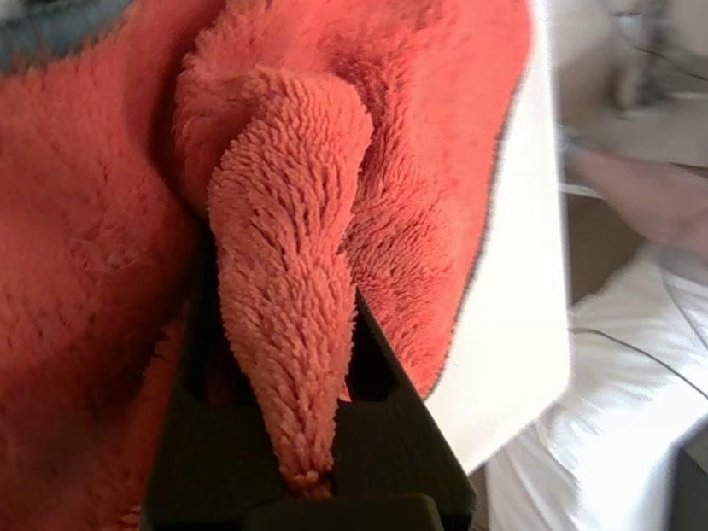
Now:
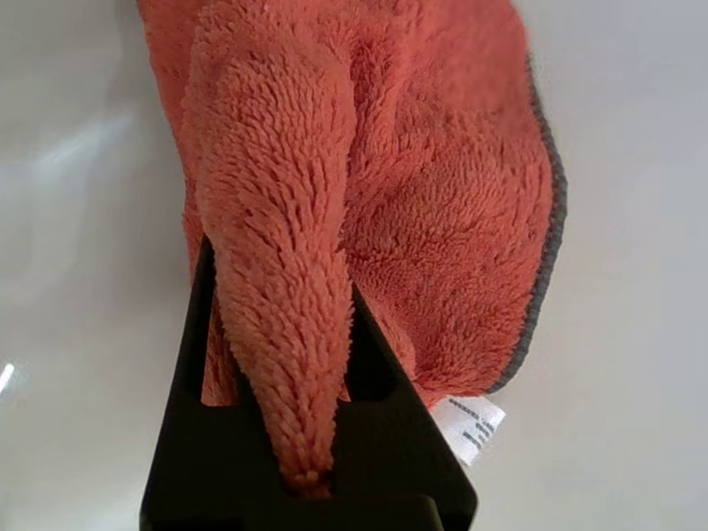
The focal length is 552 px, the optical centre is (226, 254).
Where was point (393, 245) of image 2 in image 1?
moved
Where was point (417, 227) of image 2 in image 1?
moved
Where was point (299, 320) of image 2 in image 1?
moved
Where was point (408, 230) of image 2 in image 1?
moved
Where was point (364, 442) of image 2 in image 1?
on the gripper
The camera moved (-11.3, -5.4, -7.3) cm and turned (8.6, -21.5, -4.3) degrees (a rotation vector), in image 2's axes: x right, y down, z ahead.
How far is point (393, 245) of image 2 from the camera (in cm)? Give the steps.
Same point in image 1: it moved, so can't triangulate
Estimated depth: about 15.1 cm
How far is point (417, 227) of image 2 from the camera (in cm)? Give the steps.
Same point in image 1: it moved, so can't triangulate
Estimated depth: about 15.1 cm
